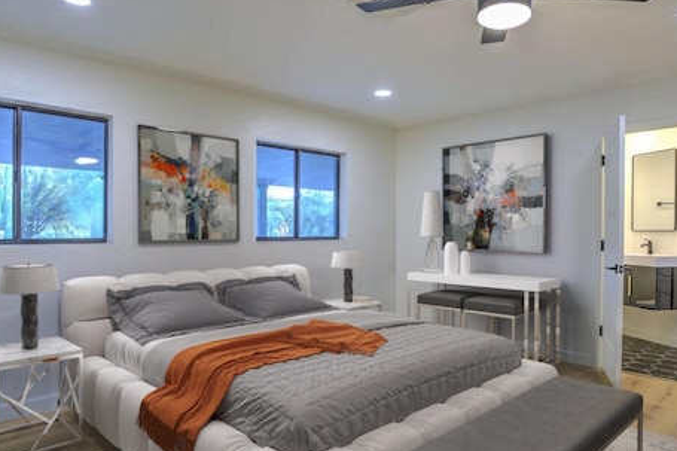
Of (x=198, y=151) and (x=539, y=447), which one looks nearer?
(x=539, y=447)

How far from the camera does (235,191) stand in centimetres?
436

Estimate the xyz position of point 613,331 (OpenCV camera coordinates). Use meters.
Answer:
(2.10, 0.81, 3.73)

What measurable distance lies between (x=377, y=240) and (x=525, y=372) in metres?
3.04

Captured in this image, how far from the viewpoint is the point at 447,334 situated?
2960mm

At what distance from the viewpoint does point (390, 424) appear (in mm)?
2017

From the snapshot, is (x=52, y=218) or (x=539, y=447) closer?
(x=539, y=447)

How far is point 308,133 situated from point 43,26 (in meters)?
2.51

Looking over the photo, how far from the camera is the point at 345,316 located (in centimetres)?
346

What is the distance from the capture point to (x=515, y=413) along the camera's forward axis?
79.6 inches

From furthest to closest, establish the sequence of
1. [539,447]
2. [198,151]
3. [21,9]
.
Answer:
[198,151], [21,9], [539,447]

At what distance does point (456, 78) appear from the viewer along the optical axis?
4028 millimetres

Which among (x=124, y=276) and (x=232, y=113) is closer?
(x=124, y=276)

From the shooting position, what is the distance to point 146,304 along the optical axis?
10.6 feet

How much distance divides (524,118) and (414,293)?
7.25 ft

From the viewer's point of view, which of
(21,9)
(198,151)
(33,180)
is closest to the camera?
(21,9)

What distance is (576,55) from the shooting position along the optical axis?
3525 mm

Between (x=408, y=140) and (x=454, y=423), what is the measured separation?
4179mm

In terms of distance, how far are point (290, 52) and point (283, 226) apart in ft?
6.19

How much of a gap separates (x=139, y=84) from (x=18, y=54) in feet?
2.64

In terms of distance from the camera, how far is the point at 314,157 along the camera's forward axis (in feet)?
17.0

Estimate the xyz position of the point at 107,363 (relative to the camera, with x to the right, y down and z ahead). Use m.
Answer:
(-1.45, 0.87, 2.99)

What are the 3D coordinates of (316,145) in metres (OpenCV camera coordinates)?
(-0.23, -0.83, 5.05)
